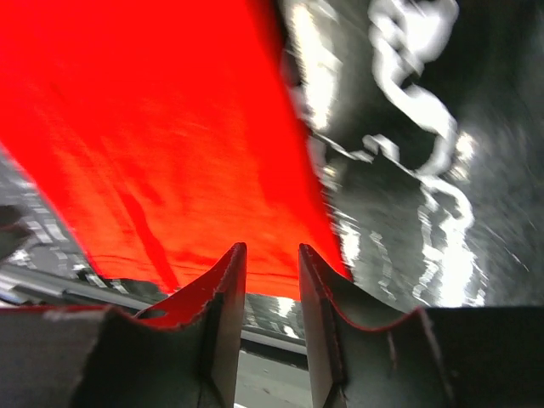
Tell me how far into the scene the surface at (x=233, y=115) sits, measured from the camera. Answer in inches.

6.2 in

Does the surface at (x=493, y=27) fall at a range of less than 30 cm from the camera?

Yes

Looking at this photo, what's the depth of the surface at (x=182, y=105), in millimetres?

166 mm

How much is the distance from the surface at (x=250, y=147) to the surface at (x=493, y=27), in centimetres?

10.5 cm

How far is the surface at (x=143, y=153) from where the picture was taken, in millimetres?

198 mm

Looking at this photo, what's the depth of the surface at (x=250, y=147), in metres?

0.165 m

